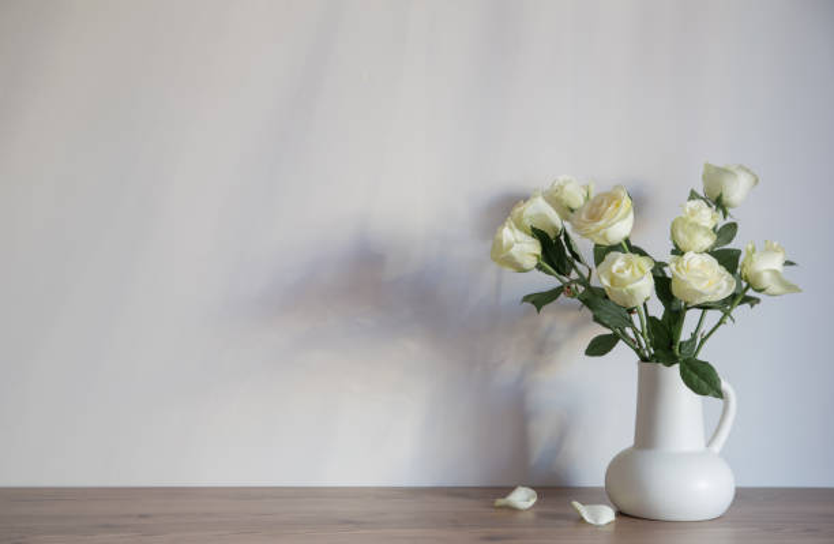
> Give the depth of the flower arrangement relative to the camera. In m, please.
1.22
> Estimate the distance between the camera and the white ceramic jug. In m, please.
1.27
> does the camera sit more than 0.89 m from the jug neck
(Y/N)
Y
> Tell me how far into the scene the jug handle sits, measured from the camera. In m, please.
1.31
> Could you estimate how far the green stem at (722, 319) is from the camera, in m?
1.29
